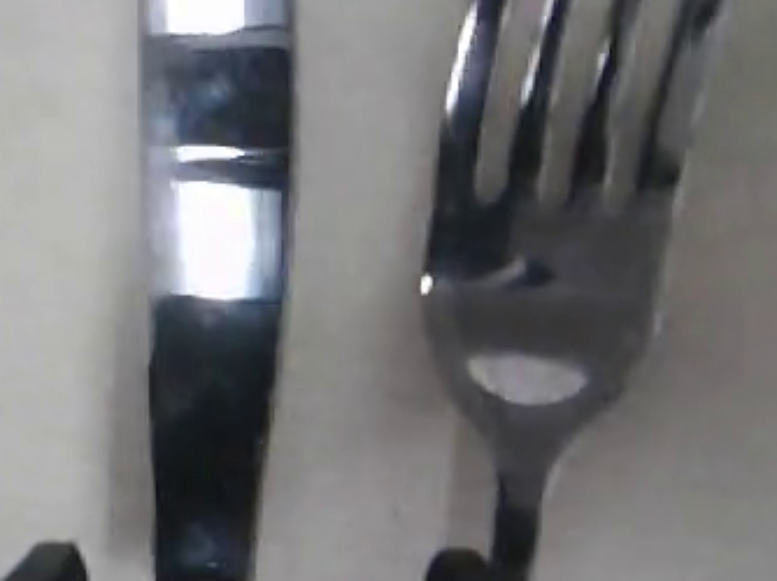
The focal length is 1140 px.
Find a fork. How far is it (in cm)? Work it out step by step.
Location: (543, 270)
Edges: (438, 165), (672, 215)
Apparent size = √((672 − 438)² + (215 − 165)²) = 239 px
Actual size ≈ 2.5 cm
Distance from the camera = focal length × actual size ÷ apparent size = 1140 × 2.5 ÷ 239 = 11.9 cm
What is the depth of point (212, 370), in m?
0.132
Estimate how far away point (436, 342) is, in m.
0.128
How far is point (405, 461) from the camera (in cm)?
13.2
